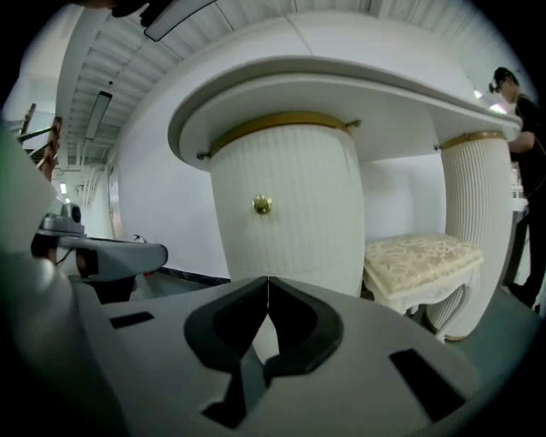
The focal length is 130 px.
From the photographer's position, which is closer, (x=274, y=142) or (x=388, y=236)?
(x=274, y=142)

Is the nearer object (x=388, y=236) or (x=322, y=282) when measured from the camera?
(x=322, y=282)

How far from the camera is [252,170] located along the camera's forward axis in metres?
0.18

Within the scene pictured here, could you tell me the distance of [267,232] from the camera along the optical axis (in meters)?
0.18

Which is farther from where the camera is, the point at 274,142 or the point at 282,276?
the point at 282,276

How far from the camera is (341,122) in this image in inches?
7.66

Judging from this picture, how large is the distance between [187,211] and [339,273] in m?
1.07

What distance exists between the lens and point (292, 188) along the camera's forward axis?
17.0cm

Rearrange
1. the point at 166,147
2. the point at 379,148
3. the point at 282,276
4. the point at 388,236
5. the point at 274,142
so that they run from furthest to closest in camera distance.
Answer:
the point at 166,147 > the point at 388,236 > the point at 379,148 > the point at 282,276 > the point at 274,142

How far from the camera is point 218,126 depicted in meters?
0.18

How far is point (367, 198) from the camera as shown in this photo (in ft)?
1.87

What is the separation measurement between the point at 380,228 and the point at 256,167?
2.401 ft

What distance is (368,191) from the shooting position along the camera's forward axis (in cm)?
56.4

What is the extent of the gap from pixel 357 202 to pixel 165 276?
1738 mm

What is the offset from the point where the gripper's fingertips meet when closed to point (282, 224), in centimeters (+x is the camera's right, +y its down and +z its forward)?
(2.2, -4.1, 7.0)

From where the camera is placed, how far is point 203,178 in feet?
2.73

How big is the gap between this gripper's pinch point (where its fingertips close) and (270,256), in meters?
0.08

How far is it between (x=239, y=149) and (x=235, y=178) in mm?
45

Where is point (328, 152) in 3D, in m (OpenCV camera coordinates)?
(0.084, -0.095, 0.173)

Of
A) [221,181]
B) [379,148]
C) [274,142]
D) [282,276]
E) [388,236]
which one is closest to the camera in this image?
[274,142]

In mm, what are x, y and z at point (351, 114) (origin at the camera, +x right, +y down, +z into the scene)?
(139, -177, 171)

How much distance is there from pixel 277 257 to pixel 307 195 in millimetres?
99

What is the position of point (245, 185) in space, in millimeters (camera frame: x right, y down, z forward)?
(-39, -45, 186)

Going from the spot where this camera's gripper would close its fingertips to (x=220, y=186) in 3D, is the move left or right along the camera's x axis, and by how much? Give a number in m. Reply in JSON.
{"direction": "left", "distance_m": 0.084}

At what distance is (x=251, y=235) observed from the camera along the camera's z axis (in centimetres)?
19.4

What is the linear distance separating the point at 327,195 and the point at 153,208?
1.55 meters

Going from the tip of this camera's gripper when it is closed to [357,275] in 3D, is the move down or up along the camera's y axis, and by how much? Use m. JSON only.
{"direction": "down", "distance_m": 0.070}
